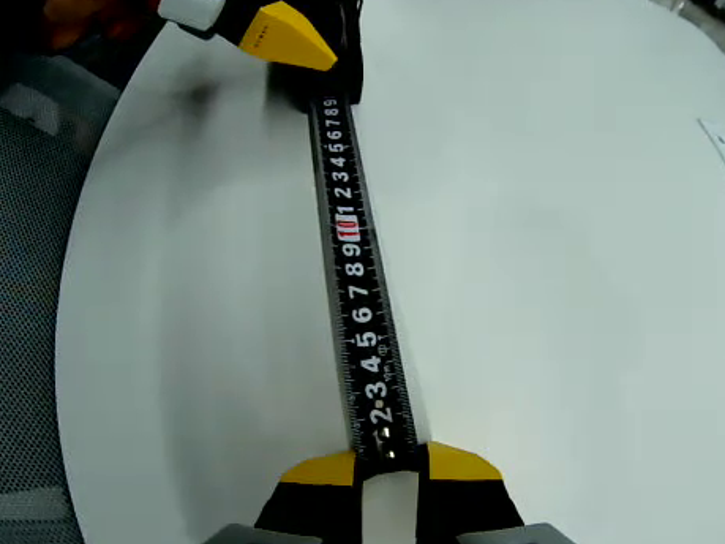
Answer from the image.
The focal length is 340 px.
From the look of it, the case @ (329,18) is 15 centimeters from the camera.
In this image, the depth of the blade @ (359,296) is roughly 12 centimeters.
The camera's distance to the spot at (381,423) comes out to 11 centimeters.
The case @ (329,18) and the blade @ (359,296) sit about 15 centimeters from each other.
